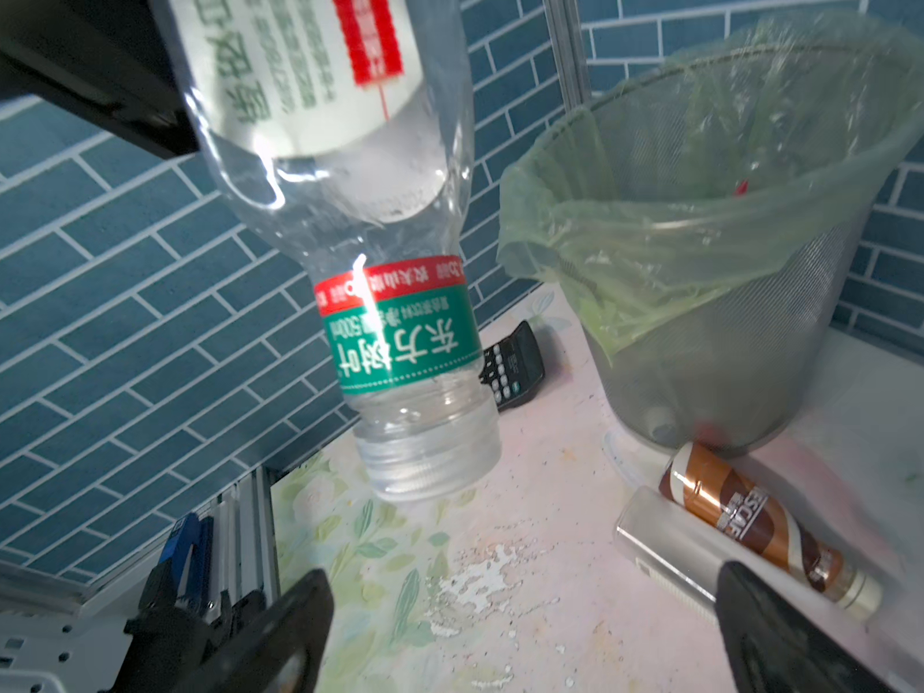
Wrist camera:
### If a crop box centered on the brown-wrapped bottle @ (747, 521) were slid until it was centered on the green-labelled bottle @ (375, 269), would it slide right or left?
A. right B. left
B. left

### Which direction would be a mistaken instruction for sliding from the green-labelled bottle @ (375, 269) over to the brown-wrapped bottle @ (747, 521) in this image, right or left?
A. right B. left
B. left

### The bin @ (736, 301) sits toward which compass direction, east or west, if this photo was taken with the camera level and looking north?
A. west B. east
B. east

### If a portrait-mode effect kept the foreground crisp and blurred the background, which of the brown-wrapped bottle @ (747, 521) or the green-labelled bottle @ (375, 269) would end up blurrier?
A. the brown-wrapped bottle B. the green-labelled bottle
A. the brown-wrapped bottle

